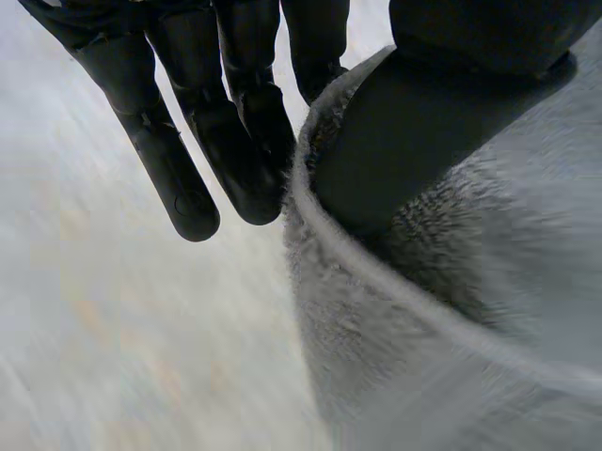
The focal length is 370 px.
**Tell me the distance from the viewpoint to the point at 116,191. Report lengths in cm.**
59.5 centimeters.

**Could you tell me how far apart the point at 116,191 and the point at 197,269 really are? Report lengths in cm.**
18.6 centimeters.

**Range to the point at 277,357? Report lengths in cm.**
55.4 centimeters.

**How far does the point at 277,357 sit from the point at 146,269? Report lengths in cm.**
24.1 centimeters.

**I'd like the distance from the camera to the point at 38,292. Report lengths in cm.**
53.5 centimeters.

